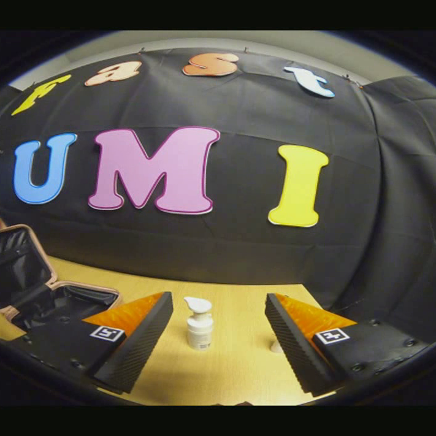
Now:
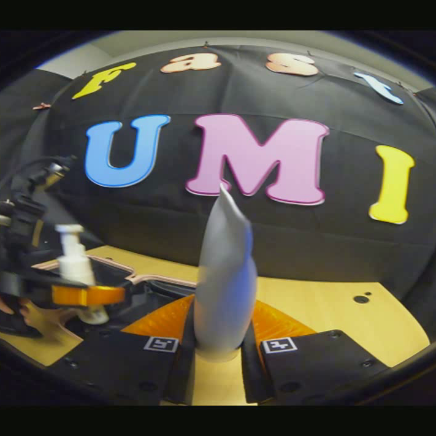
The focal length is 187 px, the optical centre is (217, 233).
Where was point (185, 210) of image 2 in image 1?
[92, 222]
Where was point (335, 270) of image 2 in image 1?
[244, 276]
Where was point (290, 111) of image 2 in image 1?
[186, 119]
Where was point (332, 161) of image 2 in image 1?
[225, 164]
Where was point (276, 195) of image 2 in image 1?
[164, 206]
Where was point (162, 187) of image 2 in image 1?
[72, 203]
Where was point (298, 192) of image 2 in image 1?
[184, 202]
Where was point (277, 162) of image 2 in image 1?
[163, 173]
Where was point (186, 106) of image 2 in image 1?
[91, 123]
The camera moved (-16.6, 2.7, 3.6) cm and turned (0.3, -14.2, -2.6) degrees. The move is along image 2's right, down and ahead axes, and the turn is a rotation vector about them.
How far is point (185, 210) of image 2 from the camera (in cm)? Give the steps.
Match in image 1: (92, 222)
Lens distortion: too large to triangulate
Estimated depth ~ 51.4 cm
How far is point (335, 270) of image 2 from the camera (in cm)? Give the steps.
Match in image 1: (244, 276)
Lens distortion: too large to triangulate
Estimated depth ~ 49.6 cm
